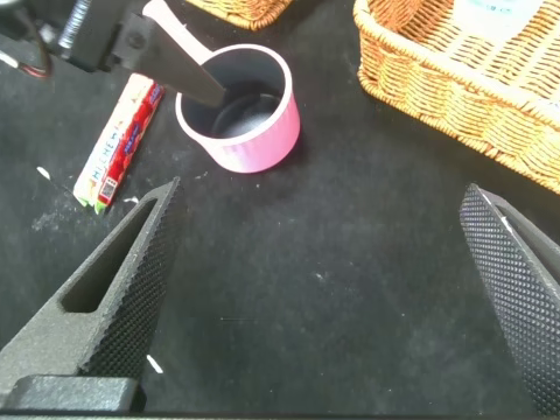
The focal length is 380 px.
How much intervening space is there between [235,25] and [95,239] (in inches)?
9.48

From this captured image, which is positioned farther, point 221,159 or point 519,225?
point 221,159

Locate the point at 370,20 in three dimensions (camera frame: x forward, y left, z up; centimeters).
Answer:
(24.8, -6.0, 12.5)

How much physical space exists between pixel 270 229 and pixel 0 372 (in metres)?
0.22

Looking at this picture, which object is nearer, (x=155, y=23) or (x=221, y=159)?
(x=155, y=23)

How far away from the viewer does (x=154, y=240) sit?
0.340 ft

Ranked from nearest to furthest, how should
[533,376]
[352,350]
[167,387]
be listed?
[533,376], [352,350], [167,387]

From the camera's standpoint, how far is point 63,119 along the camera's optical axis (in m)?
0.39

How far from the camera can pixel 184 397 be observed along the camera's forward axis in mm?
261

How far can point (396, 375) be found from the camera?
23.2 cm

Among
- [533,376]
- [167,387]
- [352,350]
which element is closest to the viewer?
[533,376]

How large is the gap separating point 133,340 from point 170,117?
0.29m

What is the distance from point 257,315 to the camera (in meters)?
0.27

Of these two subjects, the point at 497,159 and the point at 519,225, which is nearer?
the point at 519,225

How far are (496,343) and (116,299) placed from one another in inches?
8.95

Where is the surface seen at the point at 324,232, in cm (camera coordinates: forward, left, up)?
(27.7, -3.3, -1.7)

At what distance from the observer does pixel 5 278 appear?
0.33 meters

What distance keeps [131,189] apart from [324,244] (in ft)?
0.58

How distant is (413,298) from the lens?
0.806ft

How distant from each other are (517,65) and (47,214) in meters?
0.41

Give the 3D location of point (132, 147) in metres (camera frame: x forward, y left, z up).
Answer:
(0.343, 0.131, 0.056)

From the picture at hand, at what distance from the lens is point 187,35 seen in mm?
307

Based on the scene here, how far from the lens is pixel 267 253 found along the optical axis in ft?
0.93
